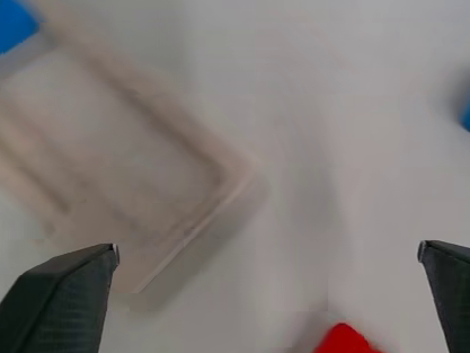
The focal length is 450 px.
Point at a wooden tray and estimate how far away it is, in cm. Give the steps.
Pixel: (81, 135)
Endpoints: (0, 182), (112, 53)
Apparent span = sqrt((112 - 0)^2 + (182 - 53)^2) = 171 px
True span ≈ 6.7 cm
Depth = focal length * true span / apparent span = 450 * 6.7 / 171 = 17.6 cm
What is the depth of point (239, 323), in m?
0.146
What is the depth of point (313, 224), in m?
0.160
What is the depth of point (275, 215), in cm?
16.1
